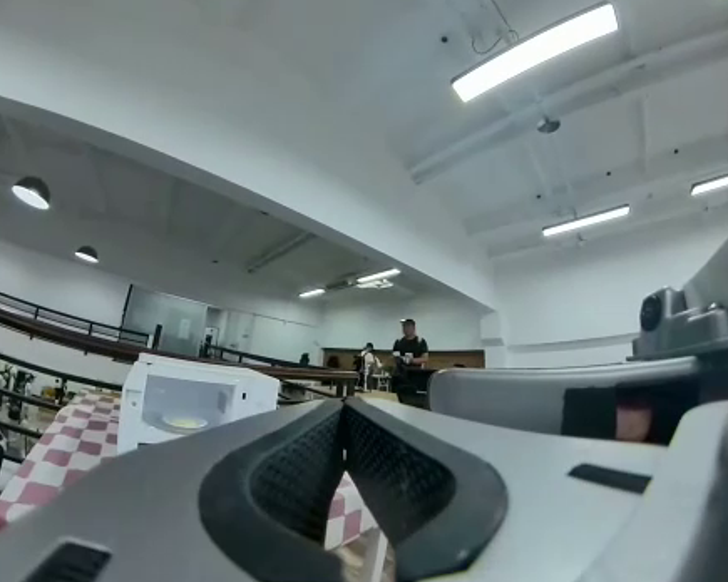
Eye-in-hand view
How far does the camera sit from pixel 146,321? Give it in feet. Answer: 14.9
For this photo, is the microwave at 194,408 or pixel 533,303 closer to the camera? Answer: microwave at 194,408
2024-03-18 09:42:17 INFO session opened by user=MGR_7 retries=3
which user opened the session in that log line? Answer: the session was opened by MGR_7.
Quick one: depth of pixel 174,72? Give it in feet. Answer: 3.9
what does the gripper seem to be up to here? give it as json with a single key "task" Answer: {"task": "unclear, the gripper is over a checkered tablecloth with its fingertips close together"}
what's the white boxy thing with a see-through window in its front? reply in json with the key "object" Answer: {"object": "microwave"}
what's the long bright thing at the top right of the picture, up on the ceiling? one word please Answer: light
